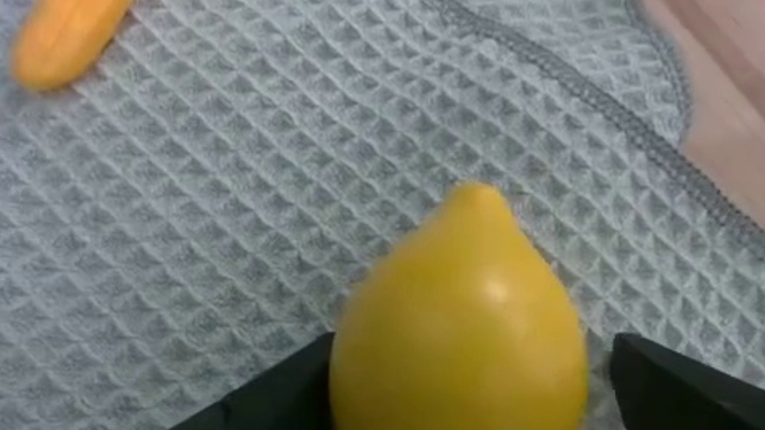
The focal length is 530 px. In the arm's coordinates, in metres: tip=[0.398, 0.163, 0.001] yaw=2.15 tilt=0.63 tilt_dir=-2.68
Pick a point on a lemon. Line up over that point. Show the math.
Lemon: pixel (459, 364)
Where the gripper would land: (496, 355)
Gap right in the picture ≈ -0.012 m
Gap up in the picture ≈ -0.005 m
Picture right, in the arm's axes = (cos(yaw), sin(yaw)) = (cos(2.15), sin(2.15)) = (-0.547, 0.837)
Picture up, in the arm's axes = (-sin(yaw), cos(yaw)) = (-0.837, -0.547)
Move = gap right × picture right + gap up × picture up = -0.012 × (-0.547, 0.837) + (-0.005) × (-0.837, -0.547) = (0.011, -0.007) m
Goal = tip + move = (0.398, 0.163) + (0.011, -0.007) = (0.409, 0.156) m
Length of the move = √(0.011² + (-0.007)²) = 0.013 m
Lined up already (within 0.02 m)? 0.013 < 0.02, so yes
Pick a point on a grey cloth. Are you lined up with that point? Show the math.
Grey cloth: pixel (176, 268)
Where the gripper would land: (496, 355)
Gap right in the picture ≈ -0.067 m
Gap up in the picture ≈ 0.016 m
Picture right, in the arm's axes = (cos(yaw), sin(yaw)) = (cos(2.15), sin(2.15)) = (-0.547, 0.837)
Picture up, in the arm's axes = (-sin(yaw), cos(yaw)) = (-0.837, -0.547)
Move = gap right × picture right + gap up × picture up = -0.067 × (-0.547, 0.837) + 0.016 × (-0.837, -0.547) = (0.023, -0.065) m
Goal = tip + move = (0.398, 0.163) + (0.023, -0.065) = (0.421, 0.098) m
Length of the move = √(0.023² + (-0.065)²) = 0.069 m
Lined up (within 0.02 m)? 0.069 ≥ 0.02, so no
